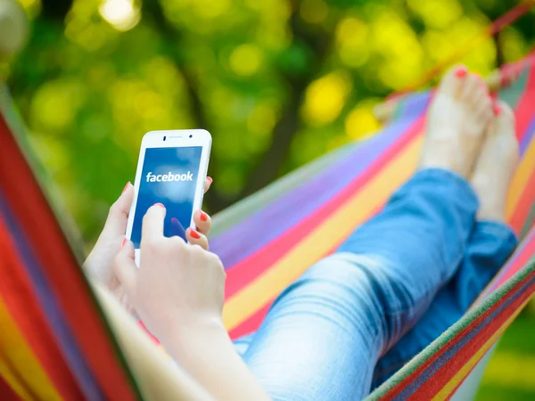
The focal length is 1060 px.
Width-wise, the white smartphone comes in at 6.4cm.
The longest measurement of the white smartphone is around 13.5cm.
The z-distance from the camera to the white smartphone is 98.4cm.
